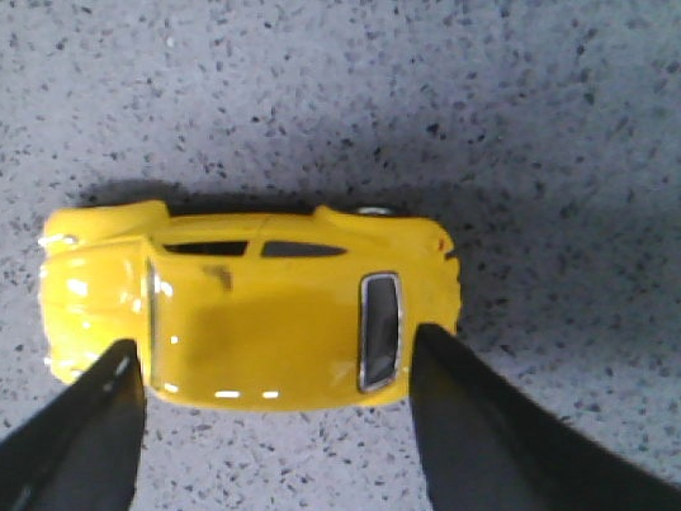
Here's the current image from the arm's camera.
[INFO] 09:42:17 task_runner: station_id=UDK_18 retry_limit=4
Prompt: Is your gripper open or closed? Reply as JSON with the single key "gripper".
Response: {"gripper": "open"}

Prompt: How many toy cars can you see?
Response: Just one

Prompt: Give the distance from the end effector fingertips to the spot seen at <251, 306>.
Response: 21 mm

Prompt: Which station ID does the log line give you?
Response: UDK_18

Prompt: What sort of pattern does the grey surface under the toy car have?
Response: Speckled with dark spots

